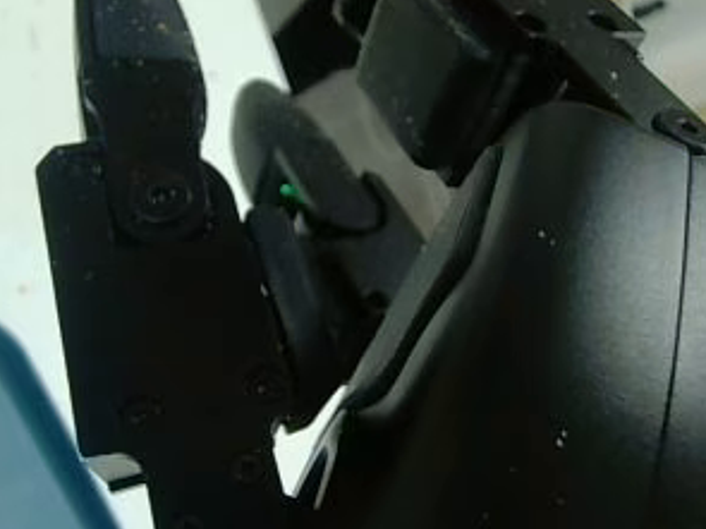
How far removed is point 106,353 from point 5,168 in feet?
0.841

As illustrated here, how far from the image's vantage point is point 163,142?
83 mm

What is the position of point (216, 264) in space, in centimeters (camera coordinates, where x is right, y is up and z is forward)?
(-1.5, 0.0, 7.9)

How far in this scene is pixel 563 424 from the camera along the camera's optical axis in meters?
0.062

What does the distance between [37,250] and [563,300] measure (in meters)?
0.282

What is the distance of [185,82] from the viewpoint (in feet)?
0.284

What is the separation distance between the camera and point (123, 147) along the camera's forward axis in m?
0.082

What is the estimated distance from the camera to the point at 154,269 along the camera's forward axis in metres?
0.077

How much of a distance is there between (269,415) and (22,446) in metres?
0.243

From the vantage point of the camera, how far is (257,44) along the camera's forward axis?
488 millimetres

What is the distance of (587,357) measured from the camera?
2.55 inches

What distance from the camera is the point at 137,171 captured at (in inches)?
3.20

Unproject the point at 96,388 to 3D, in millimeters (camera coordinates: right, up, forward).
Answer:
(-26, -13, 72)

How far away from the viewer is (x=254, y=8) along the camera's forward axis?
496mm

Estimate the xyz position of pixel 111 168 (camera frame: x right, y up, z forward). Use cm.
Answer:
(-2.8, 1.1, 8.1)
